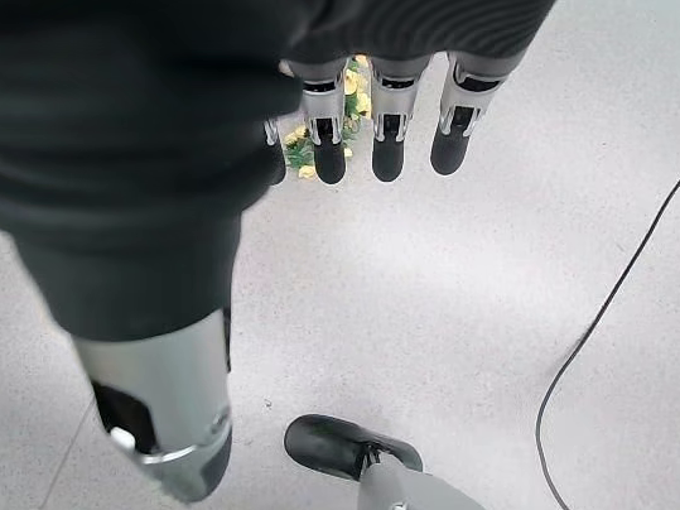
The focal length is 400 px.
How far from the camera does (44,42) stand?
1.73 inches

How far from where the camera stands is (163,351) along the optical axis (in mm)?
73

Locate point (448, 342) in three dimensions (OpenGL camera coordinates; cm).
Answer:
(16.2, -13.1, -58.9)

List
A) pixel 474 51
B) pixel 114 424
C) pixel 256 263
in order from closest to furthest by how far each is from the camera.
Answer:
pixel 114 424 → pixel 474 51 → pixel 256 263

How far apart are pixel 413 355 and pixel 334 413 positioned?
0.461 feet

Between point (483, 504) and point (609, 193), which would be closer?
point (483, 504)

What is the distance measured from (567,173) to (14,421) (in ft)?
3.016

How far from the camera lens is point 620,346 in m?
0.600

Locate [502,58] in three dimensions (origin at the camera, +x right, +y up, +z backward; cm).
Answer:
(4.5, 5.4, -11.3)

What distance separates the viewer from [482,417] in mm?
559

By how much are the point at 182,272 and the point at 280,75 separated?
0.037m

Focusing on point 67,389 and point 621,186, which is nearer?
point 67,389

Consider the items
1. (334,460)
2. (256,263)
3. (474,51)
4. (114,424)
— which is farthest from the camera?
(256,263)

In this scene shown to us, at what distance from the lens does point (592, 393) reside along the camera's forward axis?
0.577 meters

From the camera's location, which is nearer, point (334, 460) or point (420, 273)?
point (334, 460)

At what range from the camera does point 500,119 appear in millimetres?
716

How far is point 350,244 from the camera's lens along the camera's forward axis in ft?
2.060

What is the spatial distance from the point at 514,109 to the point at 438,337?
1.431 feet

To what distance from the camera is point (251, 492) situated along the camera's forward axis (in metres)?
0.515

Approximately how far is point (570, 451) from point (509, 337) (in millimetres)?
172

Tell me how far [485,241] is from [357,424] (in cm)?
34.5

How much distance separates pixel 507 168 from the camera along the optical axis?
0.686 meters

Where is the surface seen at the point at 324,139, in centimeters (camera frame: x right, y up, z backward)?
(-0.7, 5.2, -18.1)
